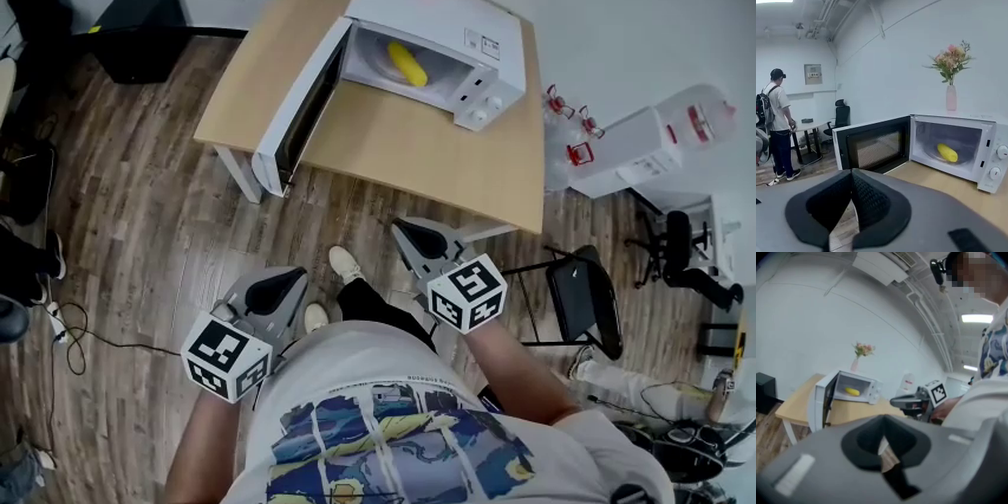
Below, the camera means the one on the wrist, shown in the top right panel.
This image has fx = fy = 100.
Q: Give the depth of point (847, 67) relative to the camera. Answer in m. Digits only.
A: 2.043
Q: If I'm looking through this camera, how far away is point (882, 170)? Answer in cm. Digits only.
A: 44.4
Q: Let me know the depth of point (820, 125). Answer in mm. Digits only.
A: 1639
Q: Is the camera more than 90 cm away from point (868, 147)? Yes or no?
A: no
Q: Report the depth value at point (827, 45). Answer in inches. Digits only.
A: 83.9
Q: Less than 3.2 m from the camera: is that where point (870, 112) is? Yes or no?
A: yes
